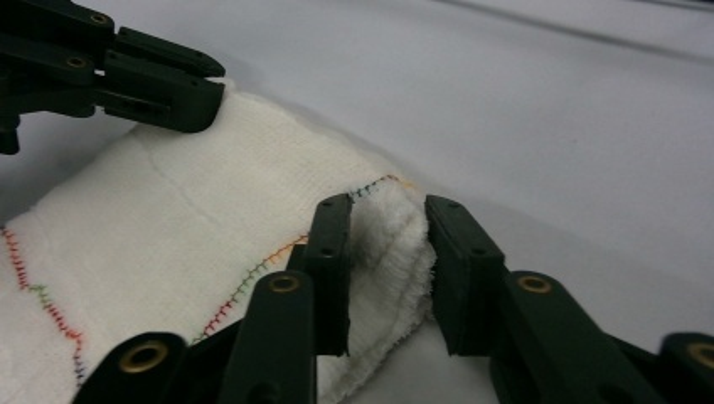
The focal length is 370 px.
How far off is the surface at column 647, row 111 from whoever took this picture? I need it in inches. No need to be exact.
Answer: 4in or so.
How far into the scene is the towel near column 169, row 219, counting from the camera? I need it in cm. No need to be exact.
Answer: The camera is 12cm from the towel near column 169, row 219.
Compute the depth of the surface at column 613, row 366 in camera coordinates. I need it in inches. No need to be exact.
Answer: Somewhere near 2in.
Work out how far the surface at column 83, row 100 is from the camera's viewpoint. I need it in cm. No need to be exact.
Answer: It's 12cm away.
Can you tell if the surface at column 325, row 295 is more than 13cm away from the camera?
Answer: no
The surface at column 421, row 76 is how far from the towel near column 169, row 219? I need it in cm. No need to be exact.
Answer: Around 11cm, point to point.
